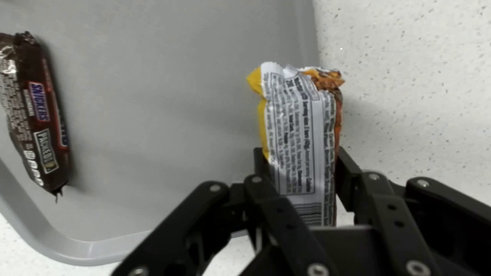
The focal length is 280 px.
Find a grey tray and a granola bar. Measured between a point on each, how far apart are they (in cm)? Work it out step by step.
Grey tray: pixel (161, 100), depth ≈ 23.1 cm
Granola bar: pixel (297, 115), depth ≈ 13.5 cm
Gap across the image ≈ 9.7 cm
Depth gap = 23.1 - 13.5 = 9.6 cm
Straight-line distance = √(gap across the image² + depth gap²) = √(9.7² + 9.6²) = 13.6 cm
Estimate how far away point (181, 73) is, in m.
0.222
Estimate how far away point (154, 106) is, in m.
0.234
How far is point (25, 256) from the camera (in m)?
0.303
